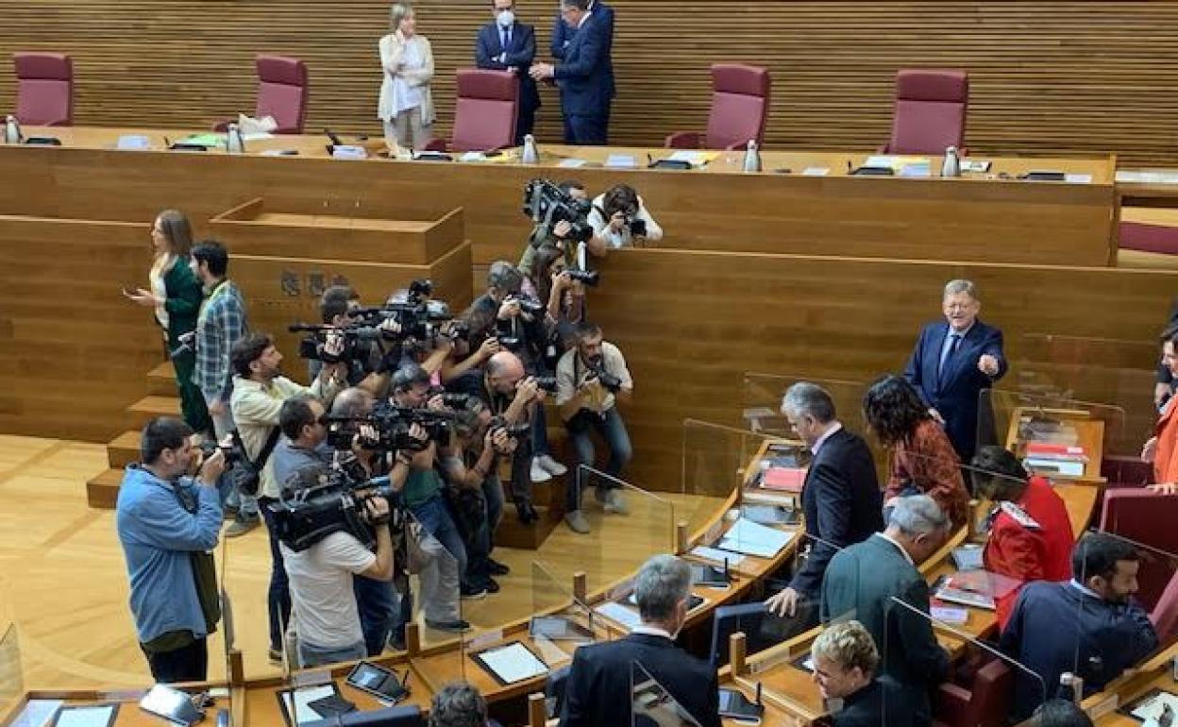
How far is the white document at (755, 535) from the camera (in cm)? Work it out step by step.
Opposite edges: (717, 546), (793, 534)
True size ≈ 29.4 cm
Size in the image = √((793 - 717)² + (546 - 534)²) = 77 px
Focal length ≈ 1540 px
Depth = focal length · true size / size in the image = 1540 · 29.4 / 77 = 588.0 cm
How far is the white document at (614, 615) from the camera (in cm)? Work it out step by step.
Opposite edges: (596, 606), (639, 624)
True size ≈ 15.8 cm
Size in the image = √((639 - 596)² + (624 - 606)²) = 47 px
Depth = focal length · true size / size in the image = 1540 · 15.8 / 47 = 517.7 cm
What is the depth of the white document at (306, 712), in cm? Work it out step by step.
Opposite edges: (284, 705), (335, 691)
True size ≈ 15.8 cm
Size in the image = √((335 - 284)² + (705 - 691)²) = 53 px
Depth = focal length · true size / size in the image = 1540 · 15.8 / 53 = 459.1 cm
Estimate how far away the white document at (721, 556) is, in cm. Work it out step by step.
Opposite edges: (690, 550), (740, 563)
True size ≈ 19.2 cm
Size in the image = √((740 - 690)² + (563 - 550)²) = 52 px
Depth = focal length · true size / size in the image = 1540 · 19.2 / 52 = 568.6 cm
